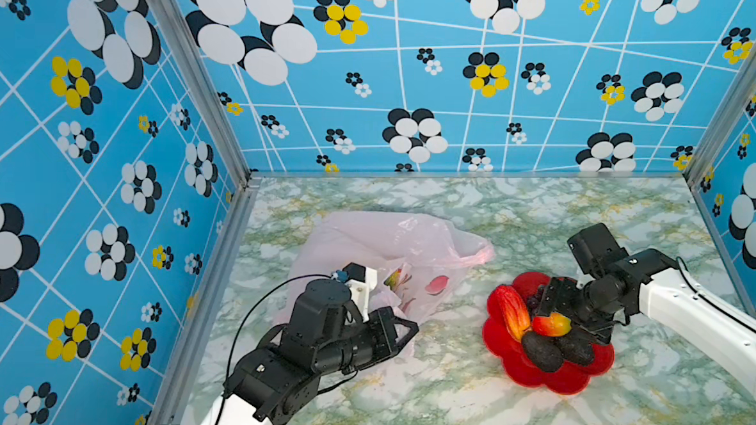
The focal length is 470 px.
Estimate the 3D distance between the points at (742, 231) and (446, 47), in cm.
78.3
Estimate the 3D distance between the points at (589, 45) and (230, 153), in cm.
89.5
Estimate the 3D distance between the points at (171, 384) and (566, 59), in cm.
105.9
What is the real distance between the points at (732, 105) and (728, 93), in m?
0.030
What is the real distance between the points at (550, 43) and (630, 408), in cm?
73.5
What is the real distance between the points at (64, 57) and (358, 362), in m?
0.612
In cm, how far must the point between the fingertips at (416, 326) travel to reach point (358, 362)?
13.0
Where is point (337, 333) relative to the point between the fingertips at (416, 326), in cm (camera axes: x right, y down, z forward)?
-9.1, -2.9, -15.8
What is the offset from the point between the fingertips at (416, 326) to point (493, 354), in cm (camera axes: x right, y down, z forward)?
13.7, 8.3, 13.8
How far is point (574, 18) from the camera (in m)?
0.949
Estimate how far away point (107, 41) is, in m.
0.770
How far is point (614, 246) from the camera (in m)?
0.699
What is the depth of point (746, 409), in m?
0.850
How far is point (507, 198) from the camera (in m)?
1.179
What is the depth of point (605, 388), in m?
0.879
